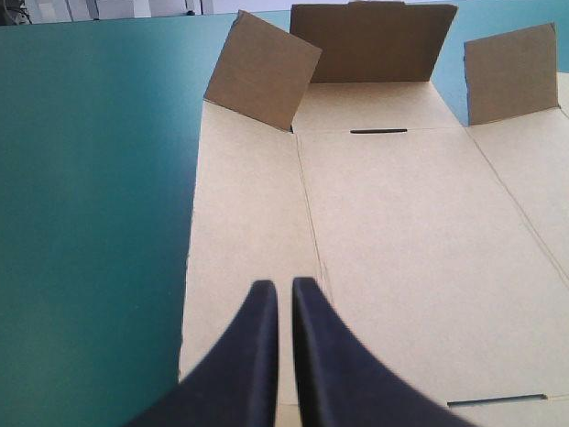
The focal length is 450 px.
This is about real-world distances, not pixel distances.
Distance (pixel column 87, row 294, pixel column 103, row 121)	9.1 in
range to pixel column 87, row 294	12.8 in
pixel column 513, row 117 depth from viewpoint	19.9 in
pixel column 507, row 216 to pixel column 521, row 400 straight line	6.5 in
